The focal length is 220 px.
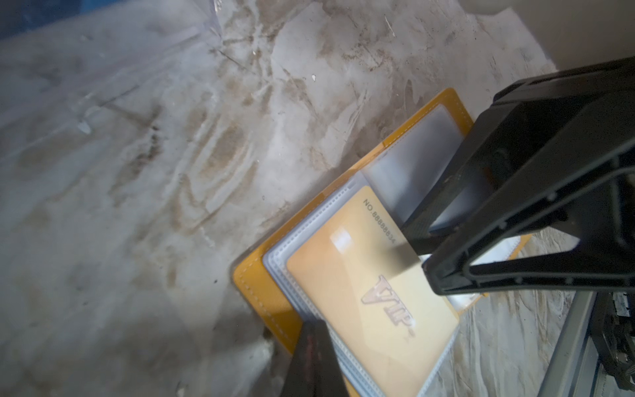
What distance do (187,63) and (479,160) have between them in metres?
0.142

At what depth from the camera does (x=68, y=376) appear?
0.216 ft

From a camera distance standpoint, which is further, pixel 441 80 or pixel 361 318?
pixel 441 80

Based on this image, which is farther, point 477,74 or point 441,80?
point 477,74

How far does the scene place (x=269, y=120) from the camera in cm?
11.6

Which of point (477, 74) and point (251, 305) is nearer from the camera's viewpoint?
point (251, 305)

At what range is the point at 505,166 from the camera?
108 mm

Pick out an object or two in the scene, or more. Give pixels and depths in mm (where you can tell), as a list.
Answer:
- clear sleeves (412,154)
- gold VIP card (360,309): 99 mm

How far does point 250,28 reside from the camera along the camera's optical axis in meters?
0.123

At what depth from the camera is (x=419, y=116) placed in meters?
0.135

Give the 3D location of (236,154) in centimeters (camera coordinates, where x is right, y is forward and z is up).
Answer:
(-3.6, 10.4, 2.4)

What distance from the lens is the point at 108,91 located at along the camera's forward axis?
85 mm

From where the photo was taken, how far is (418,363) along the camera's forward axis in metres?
0.107

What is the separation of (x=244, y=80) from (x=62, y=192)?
0.084 meters

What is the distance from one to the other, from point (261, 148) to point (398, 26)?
0.182m

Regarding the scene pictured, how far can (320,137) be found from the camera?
12.9 centimetres

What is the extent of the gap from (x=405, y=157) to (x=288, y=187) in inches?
2.69

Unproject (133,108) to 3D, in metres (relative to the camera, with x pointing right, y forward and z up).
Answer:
(-0.071, 0.088, 0.037)
